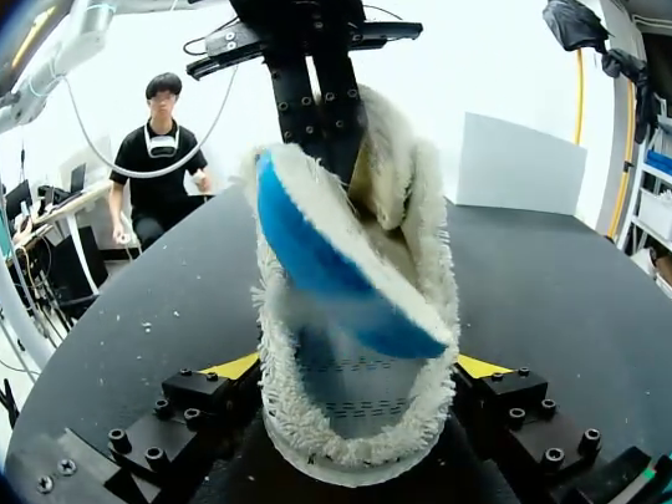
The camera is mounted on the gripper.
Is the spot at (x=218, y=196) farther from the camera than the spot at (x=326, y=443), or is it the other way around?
The spot at (x=218, y=196).
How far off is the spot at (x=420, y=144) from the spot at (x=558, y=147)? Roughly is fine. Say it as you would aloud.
Sixteen inches.
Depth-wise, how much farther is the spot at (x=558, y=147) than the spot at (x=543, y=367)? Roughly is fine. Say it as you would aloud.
Eight inches.
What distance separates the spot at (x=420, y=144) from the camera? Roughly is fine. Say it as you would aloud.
Four inches.
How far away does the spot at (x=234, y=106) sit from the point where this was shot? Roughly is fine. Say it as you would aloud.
Fifty-two inches.
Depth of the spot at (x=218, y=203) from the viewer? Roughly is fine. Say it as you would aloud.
Sixteen inches.
